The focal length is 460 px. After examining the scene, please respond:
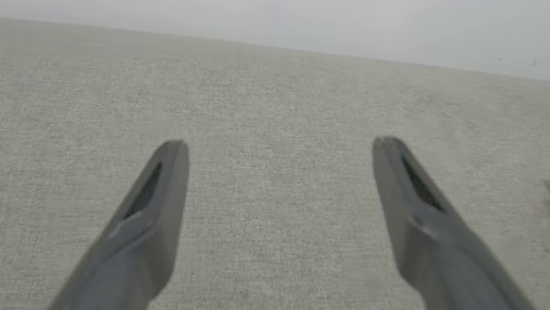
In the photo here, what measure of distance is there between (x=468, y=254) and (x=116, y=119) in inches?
10.71

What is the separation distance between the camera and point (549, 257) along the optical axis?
281 millimetres

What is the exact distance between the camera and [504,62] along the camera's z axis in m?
0.720

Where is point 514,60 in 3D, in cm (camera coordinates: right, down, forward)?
(38.3, -15.1, 72.2)

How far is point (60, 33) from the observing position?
400 mm

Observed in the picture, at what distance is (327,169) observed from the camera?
0.303 metres

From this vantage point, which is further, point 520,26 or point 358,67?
point 520,26

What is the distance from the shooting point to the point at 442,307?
0.247ft

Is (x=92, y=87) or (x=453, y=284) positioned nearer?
(x=453, y=284)

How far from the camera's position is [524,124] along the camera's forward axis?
40.5cm

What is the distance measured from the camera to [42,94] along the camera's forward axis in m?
0.320

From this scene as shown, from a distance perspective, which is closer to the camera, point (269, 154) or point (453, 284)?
point (453, 284)

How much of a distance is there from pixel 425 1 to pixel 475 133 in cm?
32.5

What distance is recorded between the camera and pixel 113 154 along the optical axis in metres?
0.282

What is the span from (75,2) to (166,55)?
0.233m

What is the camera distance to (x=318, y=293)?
237 mm

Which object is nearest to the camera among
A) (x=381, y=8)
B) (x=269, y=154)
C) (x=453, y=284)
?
(x=453, y=284)

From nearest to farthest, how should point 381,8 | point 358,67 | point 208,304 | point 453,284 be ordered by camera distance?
1. point 453,284
2. point 208,304
3. point 358,67
4. point 381,8

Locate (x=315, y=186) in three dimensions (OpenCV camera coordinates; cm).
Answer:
(2.5, 1.8, 28.9)

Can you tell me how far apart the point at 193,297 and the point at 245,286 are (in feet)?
0.081

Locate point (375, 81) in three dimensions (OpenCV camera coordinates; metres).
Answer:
(0.092, -0.067, 0.420)

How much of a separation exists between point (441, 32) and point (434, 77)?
24.9 centimetres

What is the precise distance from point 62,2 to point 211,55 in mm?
257
